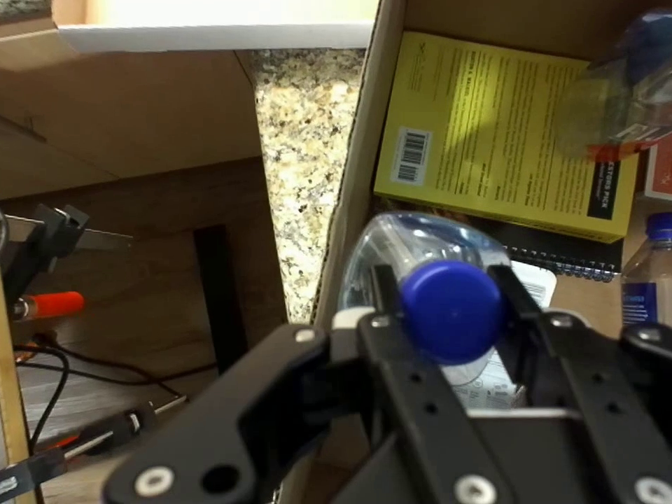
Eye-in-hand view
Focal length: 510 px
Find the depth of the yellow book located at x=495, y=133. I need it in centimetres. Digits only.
41.9
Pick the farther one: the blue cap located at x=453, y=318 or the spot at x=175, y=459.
blue cap located at x=453, y=318
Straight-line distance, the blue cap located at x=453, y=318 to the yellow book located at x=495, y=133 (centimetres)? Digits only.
31.1
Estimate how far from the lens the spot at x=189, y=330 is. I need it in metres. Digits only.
1.335
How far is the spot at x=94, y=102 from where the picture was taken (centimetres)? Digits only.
80.0
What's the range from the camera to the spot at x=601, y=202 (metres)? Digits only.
0.407
